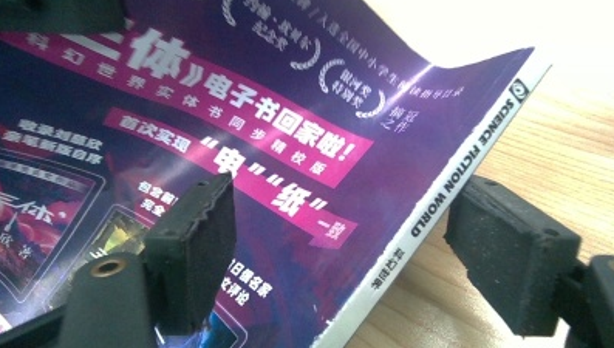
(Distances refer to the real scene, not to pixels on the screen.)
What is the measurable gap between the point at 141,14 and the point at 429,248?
134 millimetres

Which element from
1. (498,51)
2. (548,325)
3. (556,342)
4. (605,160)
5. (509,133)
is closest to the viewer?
(548,325)

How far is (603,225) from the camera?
4.69 inches

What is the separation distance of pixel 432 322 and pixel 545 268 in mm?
67

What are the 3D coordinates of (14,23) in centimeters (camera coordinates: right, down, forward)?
(-8.0, -4.1, 9.3)

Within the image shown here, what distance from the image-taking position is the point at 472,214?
0.08 meters

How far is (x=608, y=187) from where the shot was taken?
126mm

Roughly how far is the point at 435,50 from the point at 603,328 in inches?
7.47

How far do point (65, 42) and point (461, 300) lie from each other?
16.0 cm

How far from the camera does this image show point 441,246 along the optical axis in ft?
0.44

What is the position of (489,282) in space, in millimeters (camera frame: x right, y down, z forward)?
(42, 25, 76)

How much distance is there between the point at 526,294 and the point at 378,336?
0.229ft

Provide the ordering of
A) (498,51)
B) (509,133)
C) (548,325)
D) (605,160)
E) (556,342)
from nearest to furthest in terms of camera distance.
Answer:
(548,325)
(556,342)
(605,160)
(509,133)
(498,51)

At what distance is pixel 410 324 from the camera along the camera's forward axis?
120 millimetres

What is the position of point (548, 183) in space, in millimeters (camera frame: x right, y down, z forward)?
(99, 4, 135)

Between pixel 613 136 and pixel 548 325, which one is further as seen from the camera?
pixel 613 136

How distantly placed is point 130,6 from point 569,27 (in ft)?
0.71

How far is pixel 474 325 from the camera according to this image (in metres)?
0.11

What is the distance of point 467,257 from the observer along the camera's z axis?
84 mm

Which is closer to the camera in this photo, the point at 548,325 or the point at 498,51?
the point at 548,325

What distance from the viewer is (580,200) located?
0.13m

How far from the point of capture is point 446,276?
126mm

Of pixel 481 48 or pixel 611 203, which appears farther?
pixel 481 48
